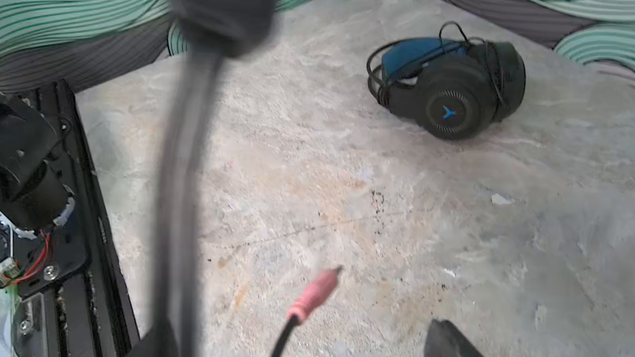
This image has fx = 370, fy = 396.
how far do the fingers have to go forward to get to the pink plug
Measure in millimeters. About 203 millimeters
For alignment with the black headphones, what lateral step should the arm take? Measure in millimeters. 185 millimeters to the right
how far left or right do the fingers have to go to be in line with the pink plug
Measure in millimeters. 34 millimeters to the right
